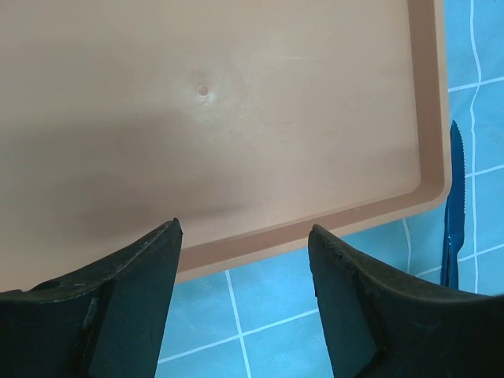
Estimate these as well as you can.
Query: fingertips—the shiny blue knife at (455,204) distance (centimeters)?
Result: roughly 23.7cm
